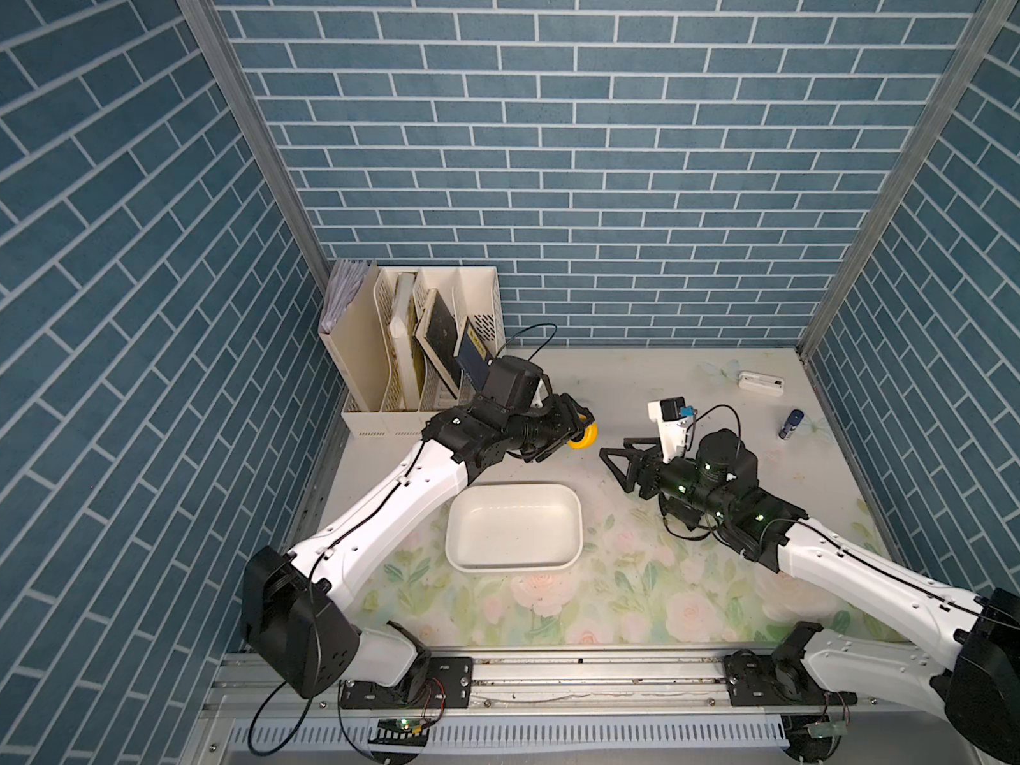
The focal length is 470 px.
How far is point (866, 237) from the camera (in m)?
1.001
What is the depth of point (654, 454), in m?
0.675
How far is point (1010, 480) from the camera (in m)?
0.704
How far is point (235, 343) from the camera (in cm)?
80.0
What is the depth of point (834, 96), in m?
0.815
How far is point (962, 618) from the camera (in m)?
0.436
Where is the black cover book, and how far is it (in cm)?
(437, 335), 100.9 cm
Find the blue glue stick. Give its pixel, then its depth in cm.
(796, 415), 99.2 cm
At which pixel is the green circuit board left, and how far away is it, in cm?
(402, 730), 72.6 cm
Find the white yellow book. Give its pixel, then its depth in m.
(407, 329), 0.898 m
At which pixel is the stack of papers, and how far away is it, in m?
(347, 276), 0.944 m
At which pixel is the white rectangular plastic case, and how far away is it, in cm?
(767, 384), 113.8 cm
